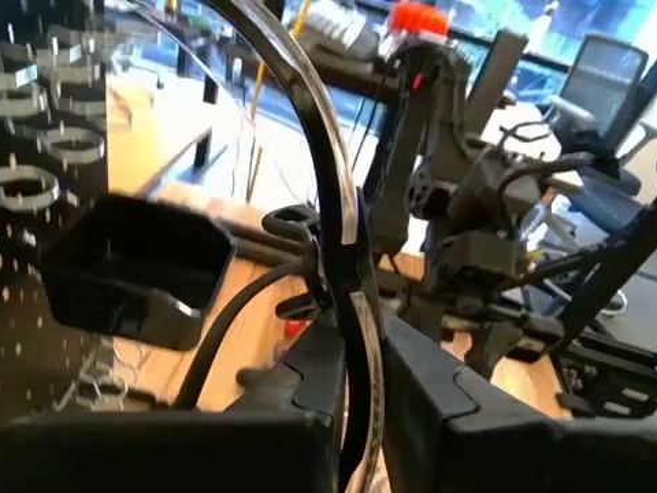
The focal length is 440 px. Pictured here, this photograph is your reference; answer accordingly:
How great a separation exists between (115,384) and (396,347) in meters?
0.51

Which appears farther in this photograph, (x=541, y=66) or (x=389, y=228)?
(x=541, y=66)

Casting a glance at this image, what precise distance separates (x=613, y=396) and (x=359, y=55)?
821 millimetres

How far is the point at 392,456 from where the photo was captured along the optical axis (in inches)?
3.10

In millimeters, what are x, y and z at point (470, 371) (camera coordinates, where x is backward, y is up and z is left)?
(-72, -20, -23)

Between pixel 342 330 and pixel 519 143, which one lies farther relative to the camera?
pixel 519 143

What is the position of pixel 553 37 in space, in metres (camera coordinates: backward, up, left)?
(-3.052, 1.402, -1.508)

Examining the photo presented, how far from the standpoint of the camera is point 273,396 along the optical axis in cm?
6.3

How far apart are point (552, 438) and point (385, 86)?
38.41 inches

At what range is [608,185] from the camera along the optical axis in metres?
2.18

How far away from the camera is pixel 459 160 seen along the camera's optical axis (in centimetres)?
53.5

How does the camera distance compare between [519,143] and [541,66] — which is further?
[541,66]

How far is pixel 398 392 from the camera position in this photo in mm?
74

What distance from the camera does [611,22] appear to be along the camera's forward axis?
9.738ft

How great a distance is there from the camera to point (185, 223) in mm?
332

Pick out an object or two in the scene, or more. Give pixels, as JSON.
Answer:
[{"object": "black bin", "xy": [137, 267]}]

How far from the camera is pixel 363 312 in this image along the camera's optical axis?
8.8 centimetres

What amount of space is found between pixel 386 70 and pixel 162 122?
1.859ft
